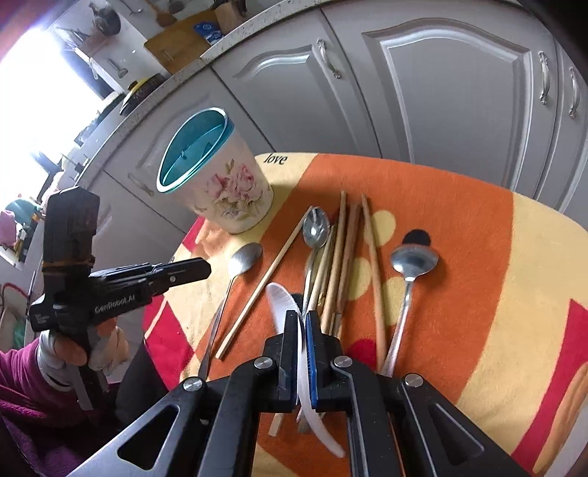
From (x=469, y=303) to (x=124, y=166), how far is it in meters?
0.76

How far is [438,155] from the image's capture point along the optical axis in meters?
0.43

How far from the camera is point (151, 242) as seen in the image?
61.5 centimetres

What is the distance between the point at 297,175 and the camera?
0.30 metres

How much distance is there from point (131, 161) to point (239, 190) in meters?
0.51

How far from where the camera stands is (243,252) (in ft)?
0.89

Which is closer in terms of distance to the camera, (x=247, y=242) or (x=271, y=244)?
(x=271, y=244)

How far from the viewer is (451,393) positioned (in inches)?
4.47

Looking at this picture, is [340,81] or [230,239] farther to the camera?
[340,81]

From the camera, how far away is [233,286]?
26.0cm

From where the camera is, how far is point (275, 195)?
304mm

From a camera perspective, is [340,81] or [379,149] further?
[379,149]

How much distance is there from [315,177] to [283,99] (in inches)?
17.93

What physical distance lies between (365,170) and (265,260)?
0.16 m

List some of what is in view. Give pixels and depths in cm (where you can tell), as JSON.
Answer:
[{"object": "white plastic spoon", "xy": [281, 299]}, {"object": "floral holder", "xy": [228, 190], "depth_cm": 23.3}, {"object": "tabletop", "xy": [496, 257]}]

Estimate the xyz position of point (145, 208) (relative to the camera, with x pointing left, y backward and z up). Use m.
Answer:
(0.455, -0.564, 0.158)

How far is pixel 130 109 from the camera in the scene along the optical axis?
0.59m

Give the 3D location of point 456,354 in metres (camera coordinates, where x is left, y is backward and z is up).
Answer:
(-0.119, -0.126, -0.069)
